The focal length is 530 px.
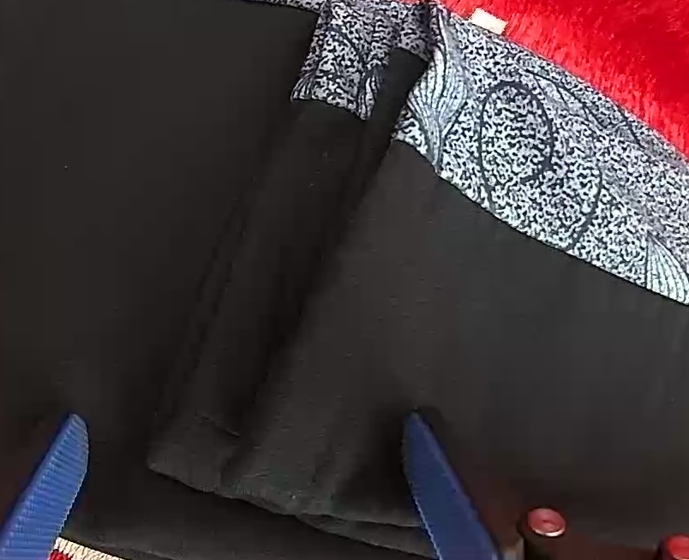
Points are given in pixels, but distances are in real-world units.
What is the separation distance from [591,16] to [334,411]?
0.720 feet

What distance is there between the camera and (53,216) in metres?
0.13

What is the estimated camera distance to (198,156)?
0.14 metres

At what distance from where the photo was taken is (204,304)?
0.12 metres

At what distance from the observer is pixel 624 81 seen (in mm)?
224

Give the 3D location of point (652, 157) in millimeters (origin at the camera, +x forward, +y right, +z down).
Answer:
(161, 110, -42)

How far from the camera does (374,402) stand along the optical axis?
11.3 cm

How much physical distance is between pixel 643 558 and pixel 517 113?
0.12 meters

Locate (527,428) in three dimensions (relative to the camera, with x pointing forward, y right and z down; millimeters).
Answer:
(126, 48, 37)

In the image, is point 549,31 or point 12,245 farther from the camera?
point 549,31

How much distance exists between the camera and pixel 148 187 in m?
0.13

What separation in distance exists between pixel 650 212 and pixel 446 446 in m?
0.11

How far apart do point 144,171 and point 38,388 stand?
0.06 m

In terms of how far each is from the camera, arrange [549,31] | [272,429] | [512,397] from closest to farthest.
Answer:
[272,429] < [512,397] < [549,31]

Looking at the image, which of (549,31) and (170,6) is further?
(549,31)

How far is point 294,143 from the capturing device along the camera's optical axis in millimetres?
132

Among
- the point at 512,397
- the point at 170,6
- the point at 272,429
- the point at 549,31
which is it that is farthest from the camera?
the point at 549,31

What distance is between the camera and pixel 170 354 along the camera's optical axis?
0.12m

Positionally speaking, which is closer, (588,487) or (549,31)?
(588,487)

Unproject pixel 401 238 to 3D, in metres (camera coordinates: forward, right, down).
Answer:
(0.122, 0.013, -0.009)

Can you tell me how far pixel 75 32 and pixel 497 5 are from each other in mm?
182

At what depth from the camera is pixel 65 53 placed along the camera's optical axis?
0.14 m

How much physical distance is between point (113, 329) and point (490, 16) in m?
0.21
